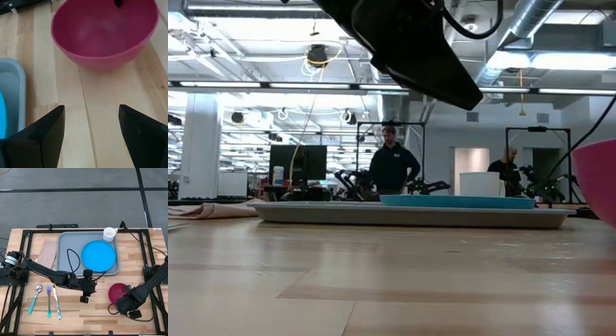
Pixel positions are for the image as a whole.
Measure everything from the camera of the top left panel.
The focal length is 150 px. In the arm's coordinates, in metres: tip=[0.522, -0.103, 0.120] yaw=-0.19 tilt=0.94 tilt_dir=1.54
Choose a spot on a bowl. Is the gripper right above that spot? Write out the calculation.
Bowl: at (104, 32)
Going straight down, the gripper lands at: (105, 144)
Gap right in the picture ≈ 0.017 m
Gap up in the picture ≈ 0.193 m
Picture right, in the arm's axes = (cos(yaw), sin(yaw)) = (cos(-0.19), sin(-0.19)) = (0.982, -0.189)
Picture up, in the arm's axes = (-sin(yaw), cos(yaw)) = (0.189, 0.982)
Move = gap right * picture right + gap up * picture up = 0.017 * (0.982, -0.189) + 0.193 * (0.189, 0.982) = (0.053, 0.186) m
Target = tip + move = (0.522, -0.103) + (0.053, 0.186) = (0.575, 0.083) m
Distance to move = sqrt(0.053^2 + 0.186^2) = 0.193 m
Lined up (within 0.02 m)? 0.193 >= 0.02, so no
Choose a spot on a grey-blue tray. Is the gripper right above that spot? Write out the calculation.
Grey-blue tray: at (18, 79)
Going straight down, the gripper lands at: (105, 144)
Gap right in the picture ≈ -0.151 m
Gap up in the picture ≈ 0.121 m
Picture right, in the arm's axes = (cos(yaw), sin(yaw)) = (cos(-0.19), sin(-0.19)) = (0.982, -0.189)
Picture up, in the arm's axes = (-sin(yaw), cos(yaw)) = (0.189, 0.982)
Move = gap right * picture right + gap up * picture up = -0.151 * (0.982, -0.189) + 0.121 * (0.189, 0.982) = (-0.125, 0.147) m
Target = tip + move = (0.522, -0.103) + (-0.125, 0.147) = (0.397, 0.044) m
Distance to move = sqrt((-0.125)^2 + 0.147^2) = 0.193 m
Lined up (within 0.02 m)? 0.193 >= 0.02, so no
